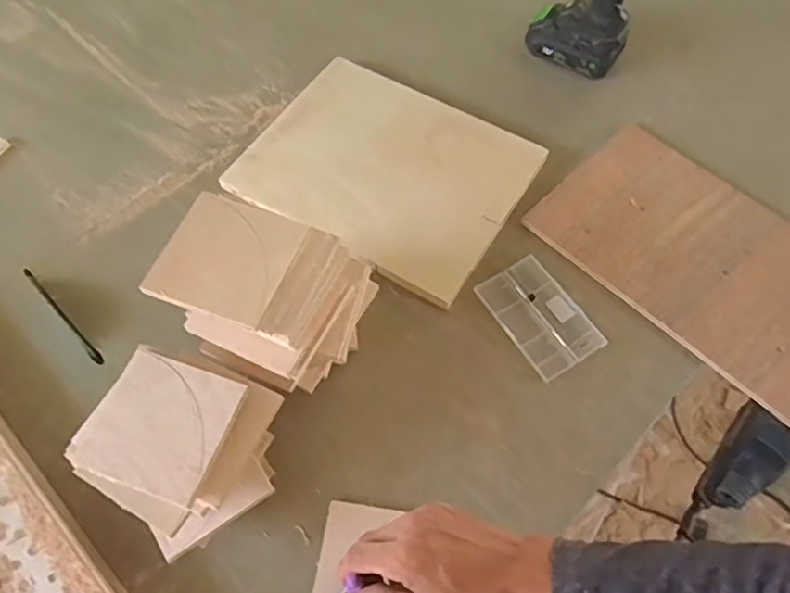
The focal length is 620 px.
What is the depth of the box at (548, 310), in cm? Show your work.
Endpoints: (504, 269), (578, 363)
True size ≈ 12.7 cm
Size in the image = √((578 − 504)² + (363 − 269)²) = 120 px
Distance = focal length × true size / size in the image = 620 × 12.7 / 120 = 65.6 cm
